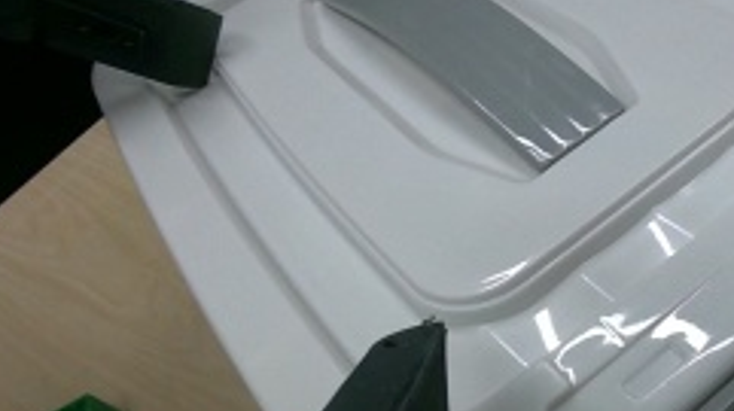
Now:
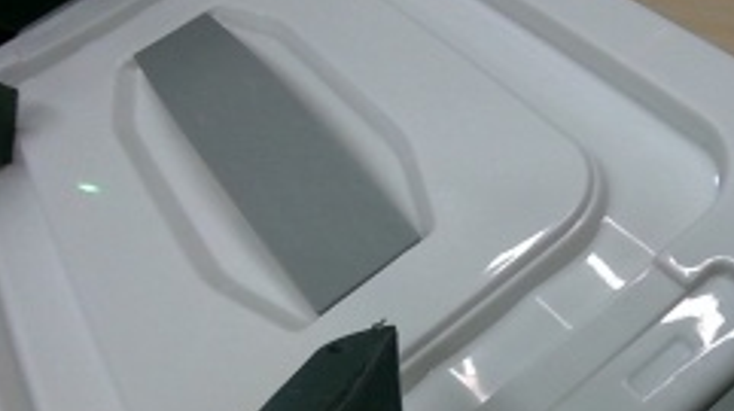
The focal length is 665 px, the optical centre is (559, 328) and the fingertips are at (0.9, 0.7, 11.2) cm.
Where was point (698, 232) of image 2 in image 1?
out of view
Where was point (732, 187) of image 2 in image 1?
out of view
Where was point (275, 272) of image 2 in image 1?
[492, 144]
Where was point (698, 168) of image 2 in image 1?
out of view
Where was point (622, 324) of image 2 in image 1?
out of view
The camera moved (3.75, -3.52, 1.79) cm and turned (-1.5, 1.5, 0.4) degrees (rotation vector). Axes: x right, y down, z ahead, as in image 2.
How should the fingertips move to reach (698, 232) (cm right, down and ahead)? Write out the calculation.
Same point in image 1: out of view, so can't triangulate
Depth by eye ≈ 11.3 cm
Right of the camera = (x - centre x) * depth / focal length = (698 - 559) * 11.3 / 665 = 2.4 cm
Down from the camera = (y - centre y) * depth / focal length = (232 - 328) * 11.3 / 665 = -1.6 cm
Offset = (right, down, depth) - fingertips = (2.4, -1.6, 11.3) - (0.9, 0.7, 11.2) = (1.5, -2.3, 0.1) cm
Between the fingers? no
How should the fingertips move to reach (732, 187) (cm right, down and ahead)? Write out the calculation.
Same point in image 1: out of view, so can't triangulate
Depth by eye ≈ 11.6 cm
Right of the camera = (x - centre x) * depth / focal length = (732 - 559) * 11.6 / 665 = 3.0 cm
Down from the camera = (y - centre y) * depth / focal length = (187 - 328) * 11.6 / 665 = -2.5 cm
Offset = (right, down, depth) - fingertips = (3.0, -2.5, 11.6) - (0.9, 0.7, 11.2) = (2.1, -3.2, 0.4) cm
Between the fingers? no
